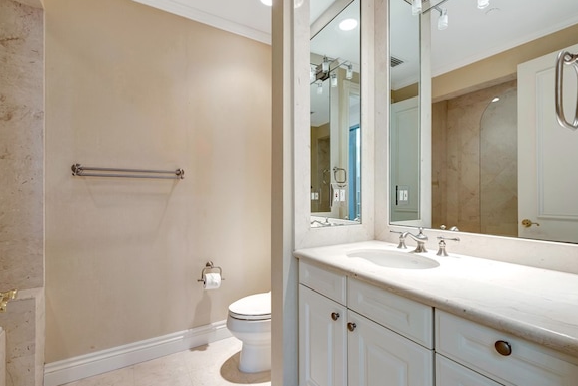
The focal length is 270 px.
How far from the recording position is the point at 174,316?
6.66ft

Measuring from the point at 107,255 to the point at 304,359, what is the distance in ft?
4.72

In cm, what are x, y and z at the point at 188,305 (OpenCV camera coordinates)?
(-78, 87, 209)

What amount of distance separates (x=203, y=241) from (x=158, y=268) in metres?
0.37

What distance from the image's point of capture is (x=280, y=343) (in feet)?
4.65

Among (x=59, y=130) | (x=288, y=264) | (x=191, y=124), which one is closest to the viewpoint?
(x=288, y=264)

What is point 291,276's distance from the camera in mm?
1427

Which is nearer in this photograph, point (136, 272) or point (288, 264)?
point (288, 264)

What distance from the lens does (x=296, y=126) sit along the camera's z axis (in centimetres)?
143

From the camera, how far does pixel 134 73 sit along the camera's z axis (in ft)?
6.32

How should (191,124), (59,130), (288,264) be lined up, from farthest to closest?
(191,124) → (59,130) → (288,264)

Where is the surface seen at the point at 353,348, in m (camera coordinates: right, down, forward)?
(0.26, 0.62, 1.09)

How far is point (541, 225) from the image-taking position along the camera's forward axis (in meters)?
1.13

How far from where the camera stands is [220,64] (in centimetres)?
225

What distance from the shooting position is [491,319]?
0.67m

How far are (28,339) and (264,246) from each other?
159 cm

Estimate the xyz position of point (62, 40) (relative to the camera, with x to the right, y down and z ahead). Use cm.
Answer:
(-141, -94, 170)

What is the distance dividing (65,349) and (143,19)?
2.27m

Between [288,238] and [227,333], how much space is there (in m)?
1.33

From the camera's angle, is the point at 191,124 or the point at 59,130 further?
the point at 191,124

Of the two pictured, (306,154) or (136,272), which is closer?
(306,154)

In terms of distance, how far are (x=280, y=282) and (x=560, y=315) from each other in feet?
3.46

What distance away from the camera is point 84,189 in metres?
1.76
